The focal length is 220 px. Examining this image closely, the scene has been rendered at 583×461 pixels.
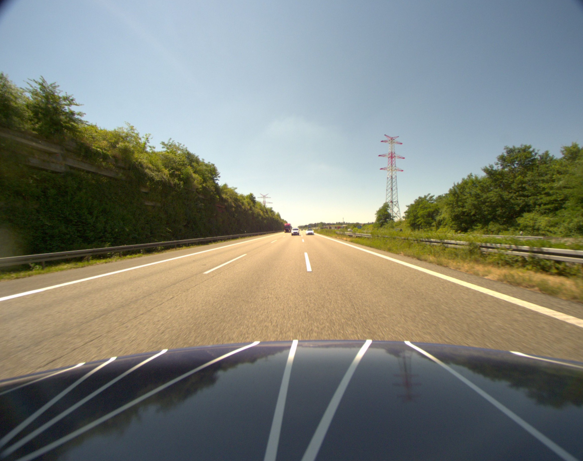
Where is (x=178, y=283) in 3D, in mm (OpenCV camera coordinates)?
(-3657, 1708, 7094)

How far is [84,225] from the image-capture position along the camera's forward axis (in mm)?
14108

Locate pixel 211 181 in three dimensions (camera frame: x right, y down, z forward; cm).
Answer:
(-1380, -839, 3782)

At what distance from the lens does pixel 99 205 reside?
1565 centimetres

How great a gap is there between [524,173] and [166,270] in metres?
45.6

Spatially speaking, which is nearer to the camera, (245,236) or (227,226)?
(227,226)

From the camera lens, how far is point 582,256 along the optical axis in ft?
16.7

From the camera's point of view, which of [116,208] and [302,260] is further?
[116,208]

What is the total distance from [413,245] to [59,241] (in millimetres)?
20365

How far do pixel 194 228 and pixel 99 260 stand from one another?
556 inches

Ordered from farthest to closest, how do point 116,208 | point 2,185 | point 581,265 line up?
point 116,208, point 2,185, point 581,265

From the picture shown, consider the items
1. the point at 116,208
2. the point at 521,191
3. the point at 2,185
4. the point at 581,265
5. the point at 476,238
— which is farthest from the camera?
the point at 521,191

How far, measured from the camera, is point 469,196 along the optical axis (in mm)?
36857

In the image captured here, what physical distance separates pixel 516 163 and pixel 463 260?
37259mm

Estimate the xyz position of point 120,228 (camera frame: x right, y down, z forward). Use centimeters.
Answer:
(-1261, -15, 1631)

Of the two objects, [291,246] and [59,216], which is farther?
[291,246]

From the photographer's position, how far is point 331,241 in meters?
24.4

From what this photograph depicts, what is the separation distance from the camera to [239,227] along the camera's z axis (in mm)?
47680

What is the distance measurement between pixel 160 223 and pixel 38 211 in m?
9.85

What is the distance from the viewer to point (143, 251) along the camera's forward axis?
1564 centimetres

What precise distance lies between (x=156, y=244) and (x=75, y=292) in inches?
426

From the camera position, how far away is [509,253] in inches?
268

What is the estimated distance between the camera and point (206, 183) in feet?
121
